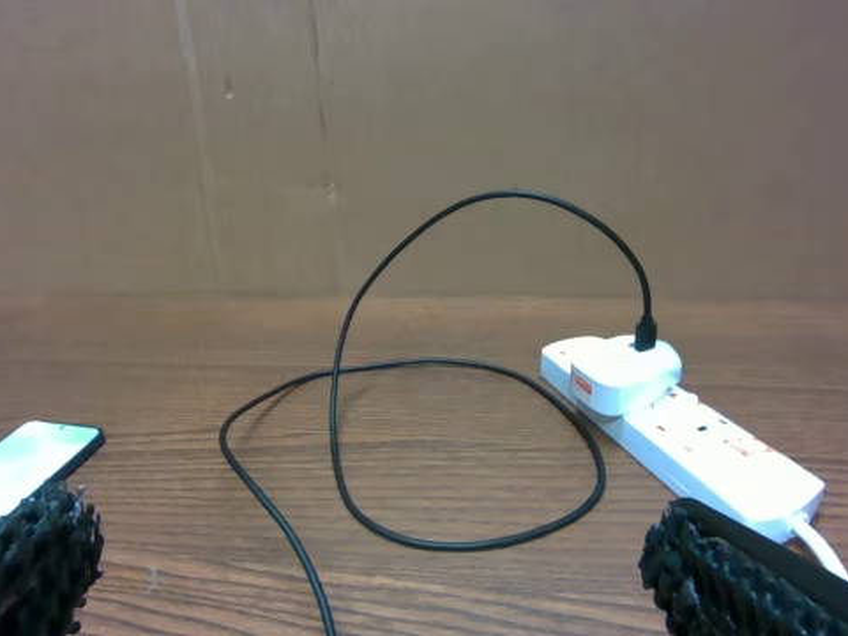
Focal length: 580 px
Query: From the camera, how far is the socket located at [700, 433]?
A. 18.3 cm
B. 35.4 cm
C. 9.5 cm
Result: B
Query: how much to nudge the hand left or right for the socket located at [700, 433]
A. 19.4 cm left
B. 19.4 cm right
Result: B
